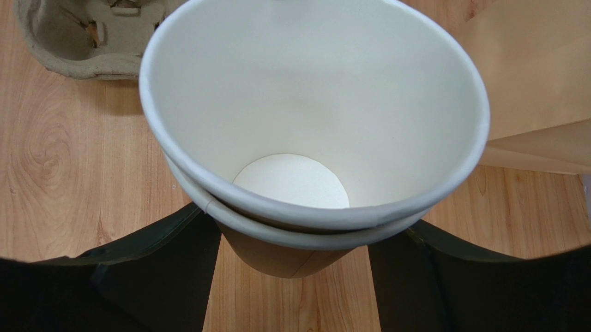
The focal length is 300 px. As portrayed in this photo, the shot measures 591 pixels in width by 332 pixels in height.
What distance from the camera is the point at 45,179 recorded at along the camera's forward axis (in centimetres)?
21.2

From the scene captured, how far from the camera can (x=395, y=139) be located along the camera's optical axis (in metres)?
0.109

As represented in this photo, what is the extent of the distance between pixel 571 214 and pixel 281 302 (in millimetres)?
346

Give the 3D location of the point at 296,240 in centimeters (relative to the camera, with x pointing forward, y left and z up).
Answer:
(6.6, -0.1, -1.7)

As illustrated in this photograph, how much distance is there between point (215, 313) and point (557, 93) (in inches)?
11.04

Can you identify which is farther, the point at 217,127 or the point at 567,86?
the point at 567,86

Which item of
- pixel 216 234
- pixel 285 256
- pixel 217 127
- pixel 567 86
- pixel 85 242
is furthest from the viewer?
pixel 85 242

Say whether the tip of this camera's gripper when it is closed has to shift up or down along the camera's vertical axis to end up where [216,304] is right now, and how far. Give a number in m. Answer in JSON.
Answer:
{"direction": "down", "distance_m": 0.091}

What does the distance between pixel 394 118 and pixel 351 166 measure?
33 millimetres

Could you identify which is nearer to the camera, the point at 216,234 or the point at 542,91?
the point at 216,234

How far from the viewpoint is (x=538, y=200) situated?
328mm

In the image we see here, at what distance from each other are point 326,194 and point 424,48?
7.4 cm

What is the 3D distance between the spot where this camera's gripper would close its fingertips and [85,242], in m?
0.166

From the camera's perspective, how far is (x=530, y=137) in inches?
8.10

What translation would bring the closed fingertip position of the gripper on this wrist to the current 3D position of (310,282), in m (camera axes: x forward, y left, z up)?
(0.101, -0.016, -0.083)

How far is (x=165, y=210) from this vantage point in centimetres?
23.0

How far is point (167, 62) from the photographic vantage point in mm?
82

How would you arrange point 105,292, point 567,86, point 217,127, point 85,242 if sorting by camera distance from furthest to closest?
point 85,242 → point 567,86 → point 217,127 → point 105,292

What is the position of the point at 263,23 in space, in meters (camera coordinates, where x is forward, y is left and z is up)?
(0.102, 0.010, 0.049)

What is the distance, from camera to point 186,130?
9.3cm

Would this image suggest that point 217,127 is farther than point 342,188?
No

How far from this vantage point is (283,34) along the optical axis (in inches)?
4.18

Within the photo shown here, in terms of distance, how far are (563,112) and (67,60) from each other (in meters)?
0.309

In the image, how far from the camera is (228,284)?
234 millimetres

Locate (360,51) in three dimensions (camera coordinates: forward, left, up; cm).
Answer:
(10.7, -2.5, 4.1)

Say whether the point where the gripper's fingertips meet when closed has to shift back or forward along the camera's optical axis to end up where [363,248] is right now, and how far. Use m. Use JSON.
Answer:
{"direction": "forward", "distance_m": 0.118}

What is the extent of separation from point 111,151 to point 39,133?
0.160 feet
